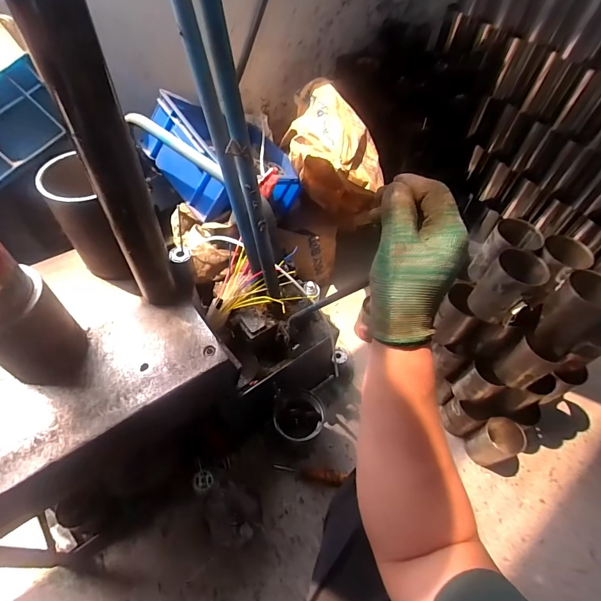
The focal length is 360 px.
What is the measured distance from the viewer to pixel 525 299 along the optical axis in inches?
25.81

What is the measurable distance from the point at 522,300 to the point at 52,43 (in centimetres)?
74.7

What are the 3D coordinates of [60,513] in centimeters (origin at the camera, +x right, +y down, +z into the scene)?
(-49.7, 44.2, 75.3)

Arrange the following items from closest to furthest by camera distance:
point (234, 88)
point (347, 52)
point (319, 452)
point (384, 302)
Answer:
1. point (384, 302)
2. point (234, 88)
3. point (319, 452)
4. point (347, 52)

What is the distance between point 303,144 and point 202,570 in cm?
103.9

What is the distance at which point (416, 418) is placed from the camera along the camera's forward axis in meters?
0.331

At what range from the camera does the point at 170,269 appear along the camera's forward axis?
0.629 m

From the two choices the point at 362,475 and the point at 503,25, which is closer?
the point at 362,475

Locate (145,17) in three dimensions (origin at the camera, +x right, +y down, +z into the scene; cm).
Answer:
(-36.9, -67.3, 86.3)

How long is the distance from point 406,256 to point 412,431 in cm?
16.4

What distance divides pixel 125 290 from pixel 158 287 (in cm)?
8.0

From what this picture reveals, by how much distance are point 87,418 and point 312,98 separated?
1024 mm

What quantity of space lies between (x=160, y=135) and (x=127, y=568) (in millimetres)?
928

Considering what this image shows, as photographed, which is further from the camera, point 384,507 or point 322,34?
point 322,34

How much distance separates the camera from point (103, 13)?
32.79 inches

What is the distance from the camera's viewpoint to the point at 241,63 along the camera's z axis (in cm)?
109.4

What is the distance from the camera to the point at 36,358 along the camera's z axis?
1.689 ft

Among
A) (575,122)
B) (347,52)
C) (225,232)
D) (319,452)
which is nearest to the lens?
(225,232)

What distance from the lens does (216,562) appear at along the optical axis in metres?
0.791

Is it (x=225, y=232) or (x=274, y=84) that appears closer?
(x=225, y=232)

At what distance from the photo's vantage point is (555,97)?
3.600 ft

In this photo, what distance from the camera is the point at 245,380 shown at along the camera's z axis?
77.2cm

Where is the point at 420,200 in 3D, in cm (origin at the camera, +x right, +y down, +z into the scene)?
(10.3, -8.6, 30.9)
